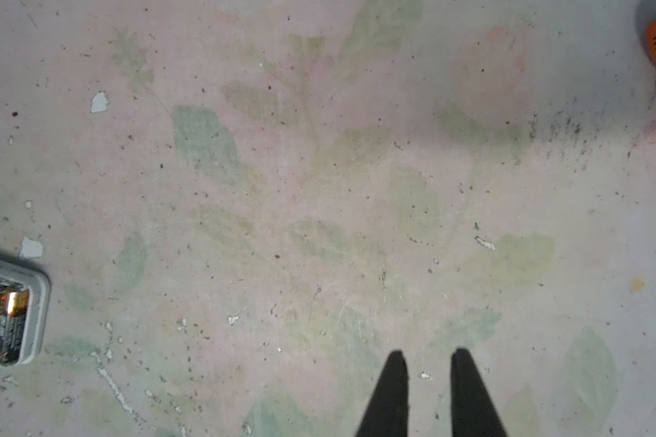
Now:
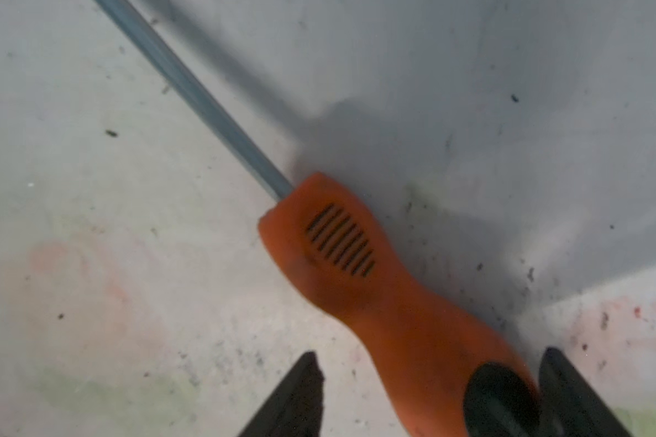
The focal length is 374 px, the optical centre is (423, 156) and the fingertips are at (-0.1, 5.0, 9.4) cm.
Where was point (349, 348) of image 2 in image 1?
[633, 135]
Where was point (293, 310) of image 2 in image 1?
[611, 100]
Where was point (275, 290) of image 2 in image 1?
[607, 84]
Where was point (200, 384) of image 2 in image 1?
[534, 138]
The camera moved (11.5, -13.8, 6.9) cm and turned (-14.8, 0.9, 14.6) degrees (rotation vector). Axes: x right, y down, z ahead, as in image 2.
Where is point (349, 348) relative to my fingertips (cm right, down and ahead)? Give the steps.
In image 1: (633, 135)
Lens distortion: small
With the camera's turn undone = (633, 135) rotated by (14.8, -0.9, -14.6) degrees = (614, -20)
Parallax in y = -20 - 348 = -368 px
Pixels from centre = -20 - 156 = -176 px
Depth = (focal length * move down - pixels from centre * move ahead) / parallax = (374 * (-13.8) - (-176) * 6.9) / (-368) = (-5161.2 - (-1214.4)) / (-368) = -3946.8 / (-368) = 10.7 cm
Right of the camera: about -2.1 cm
Down from the camera: about 5.1 cm
From the fingertips = (right, down, depth) - fingertips = (-2.1, 5.1, 10.7) - (-0.1, 5.0, 9.4) = (-2.0, 0.1, 1.3) cm
Between the fingers? maybe
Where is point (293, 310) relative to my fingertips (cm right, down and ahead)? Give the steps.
In image 1: (611, 100)
Lens distortion: small
With the camera's turn undone = (611, 100) rotated by (14.8, -0.9, -14.6) degrees = (586, -54)
Parallax in y = -54 - 310 = -364 px
Pixels from centre = -54 - 156 = -210 px
Depth = (focal length * move down - pixels from centre * move ahead) / parallax = (374 * (-13.8) - (-210) * 6.9) / (-364) = (-5161.2 - (-1449)) / (-364) = -3712.2 / (-364) = 10.2 cm
Right of the camera: about -3.6 cm
Down from the camera: about 3.9 cm
From the fingertips = (right, down, depth) - fingertips = (-3.6, 3.9, 10.2) - (-0.1, 5.0, 9.4) = (-3.5, -1.1, 0.8) cm
Between the fingers? maybe
